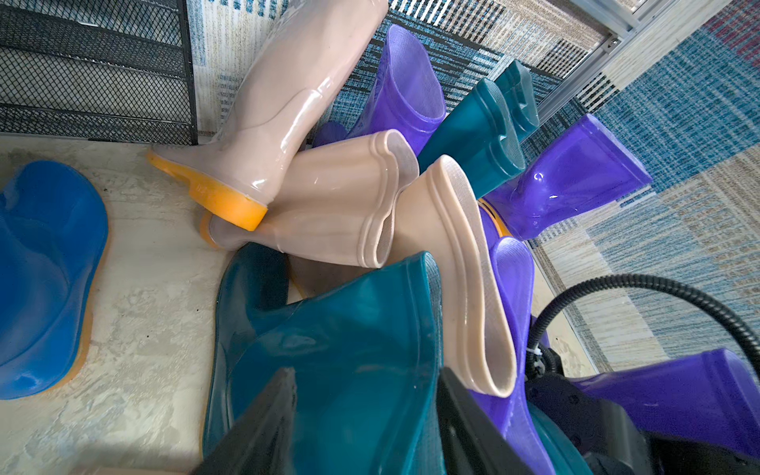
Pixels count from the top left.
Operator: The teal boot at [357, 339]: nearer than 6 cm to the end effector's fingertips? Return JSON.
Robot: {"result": false}
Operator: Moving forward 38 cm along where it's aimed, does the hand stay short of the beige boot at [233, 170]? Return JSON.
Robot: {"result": false}
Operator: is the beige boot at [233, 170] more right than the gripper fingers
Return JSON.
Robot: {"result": false}
